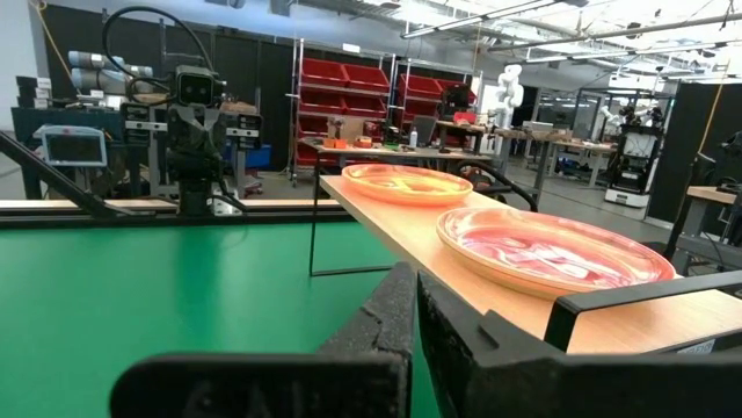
Prompt: Report the distance the small round plate located at (550,256) lies ahead of the fingertips along the gripper's heading. Answer in a sentence.
Response: Measured along the approach axis, the fingertips are short of the small round plate located at (550,256) by 14.1 cm.

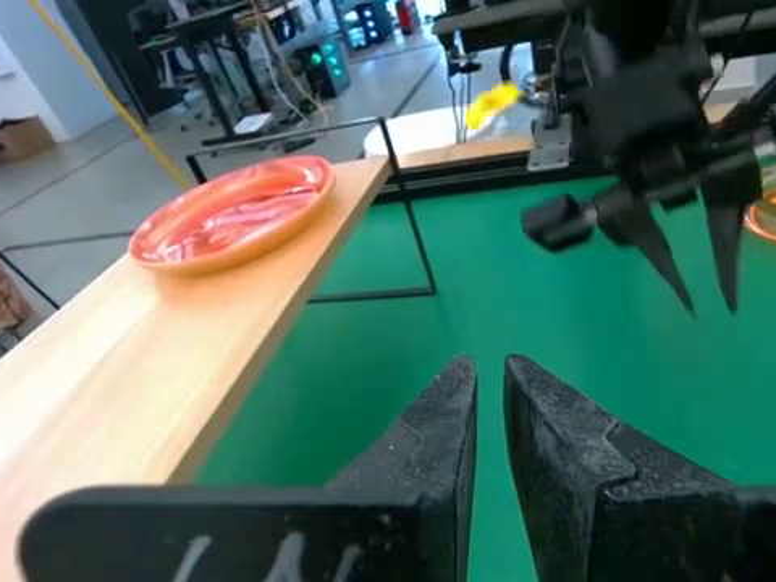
Prompt: Report the distance the small round plate located at (240,212) lies ahead of the fingertips along the gripper's heading. Answer in a sentence.
Response: Measured along the approach axis, the fingertips are short of the small round plate located at (240,212) by 30.5 cm.

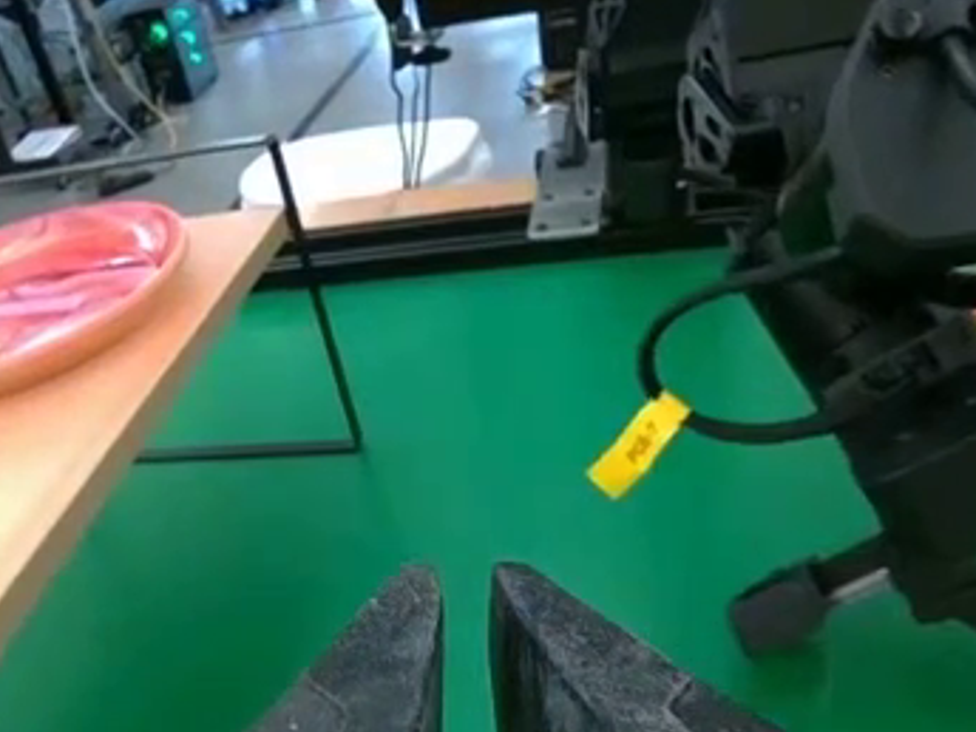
Prompt: Report the distance the pink plate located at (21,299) lies ahead of the fingertips along the gripper's heading. Answer in a sentence.
Response: Measured along the approach axis, the fingertips are short of the pink plate by 30.1 cm.

